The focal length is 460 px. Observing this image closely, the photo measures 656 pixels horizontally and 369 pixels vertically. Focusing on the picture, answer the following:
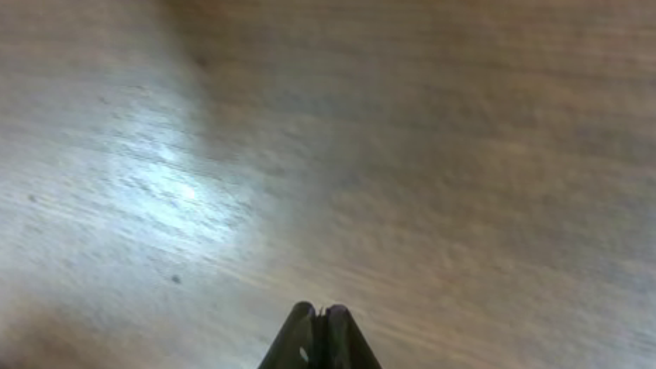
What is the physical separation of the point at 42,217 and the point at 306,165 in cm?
14.1

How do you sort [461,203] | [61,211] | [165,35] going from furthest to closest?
[61,211] > [165,35] > [461,203]

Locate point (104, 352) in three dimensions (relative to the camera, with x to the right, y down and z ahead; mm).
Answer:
(-104, 78, 216)

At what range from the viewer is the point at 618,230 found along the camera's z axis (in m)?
0.10

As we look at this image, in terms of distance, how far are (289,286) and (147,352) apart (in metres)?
0.09

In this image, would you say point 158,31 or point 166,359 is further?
point 166,359

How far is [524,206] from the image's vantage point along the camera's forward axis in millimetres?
103

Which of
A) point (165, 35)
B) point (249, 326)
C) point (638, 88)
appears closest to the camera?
point (638, 88)

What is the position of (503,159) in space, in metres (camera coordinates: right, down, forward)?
(0.039, -0.006, 0.101)

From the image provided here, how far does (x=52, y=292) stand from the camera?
0.719 feet

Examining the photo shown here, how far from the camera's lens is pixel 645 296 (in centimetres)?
9.9

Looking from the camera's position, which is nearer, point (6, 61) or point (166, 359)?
point (6, 61)

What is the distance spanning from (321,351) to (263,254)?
0.244ft

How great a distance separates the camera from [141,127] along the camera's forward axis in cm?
15.0

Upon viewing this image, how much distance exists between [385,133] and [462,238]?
0.03 metres

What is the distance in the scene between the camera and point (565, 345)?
0.11m

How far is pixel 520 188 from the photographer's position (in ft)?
0.33

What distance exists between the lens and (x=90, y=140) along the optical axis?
0.17 meters

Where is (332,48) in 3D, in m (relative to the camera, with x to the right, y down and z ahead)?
(0.001, -0.033, 0.110)

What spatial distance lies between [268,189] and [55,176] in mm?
105

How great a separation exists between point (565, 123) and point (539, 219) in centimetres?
2.2

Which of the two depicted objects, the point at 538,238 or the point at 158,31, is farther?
the point at 158,31

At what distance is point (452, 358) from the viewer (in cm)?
12.7
